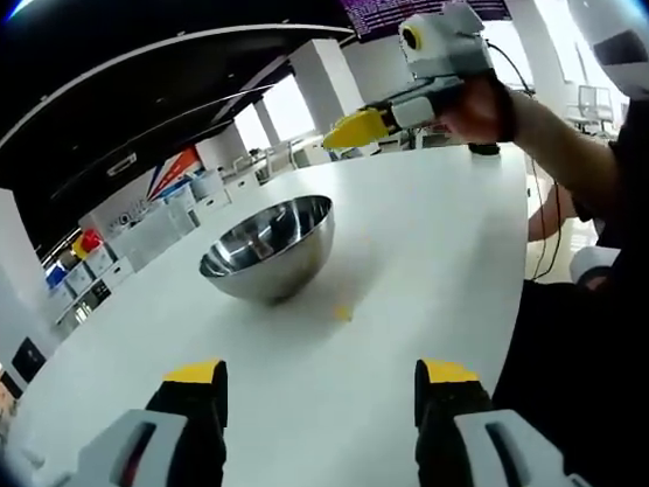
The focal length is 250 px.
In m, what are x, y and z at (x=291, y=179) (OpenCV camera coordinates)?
(-0.155, -0.300, 1.123)

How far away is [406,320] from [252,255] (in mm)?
252

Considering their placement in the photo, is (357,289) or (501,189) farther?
(501,189)

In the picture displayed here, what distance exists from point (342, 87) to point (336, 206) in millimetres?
4094

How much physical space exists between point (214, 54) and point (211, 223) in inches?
130.32

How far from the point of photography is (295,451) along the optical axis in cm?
14.3

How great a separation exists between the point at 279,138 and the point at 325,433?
250.33 inches

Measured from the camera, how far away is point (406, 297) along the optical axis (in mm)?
252

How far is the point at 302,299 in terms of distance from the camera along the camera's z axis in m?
0.319

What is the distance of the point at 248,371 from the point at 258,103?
6535 mm

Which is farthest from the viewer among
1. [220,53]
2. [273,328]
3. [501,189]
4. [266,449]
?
[220,53]

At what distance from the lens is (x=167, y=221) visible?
1.212 meters

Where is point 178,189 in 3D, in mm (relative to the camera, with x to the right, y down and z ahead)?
(-1421, -523, 2057)

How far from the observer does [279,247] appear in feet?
1.262

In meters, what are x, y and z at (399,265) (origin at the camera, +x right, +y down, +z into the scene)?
(0.096, 0.028, 0.303)

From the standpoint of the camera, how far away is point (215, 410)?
0.224 feet

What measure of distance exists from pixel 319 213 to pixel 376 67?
4901 mm

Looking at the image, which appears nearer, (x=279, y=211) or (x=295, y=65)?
(x=279, y=211)

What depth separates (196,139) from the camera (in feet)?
19.585

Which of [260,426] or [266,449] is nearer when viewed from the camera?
[266,449]

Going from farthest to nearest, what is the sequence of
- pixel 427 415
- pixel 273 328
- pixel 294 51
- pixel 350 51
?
pixel 350 51
pixel 294 51
pixel 273 328
pixel 427 415

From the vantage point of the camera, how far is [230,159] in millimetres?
6361

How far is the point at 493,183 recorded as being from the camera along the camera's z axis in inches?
15.28
